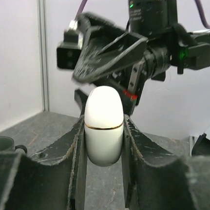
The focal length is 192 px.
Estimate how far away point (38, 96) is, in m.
0.979
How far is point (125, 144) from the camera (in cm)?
10.2
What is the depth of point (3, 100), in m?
0.792
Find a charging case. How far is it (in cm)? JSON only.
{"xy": [103, 126], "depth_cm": 9.9}
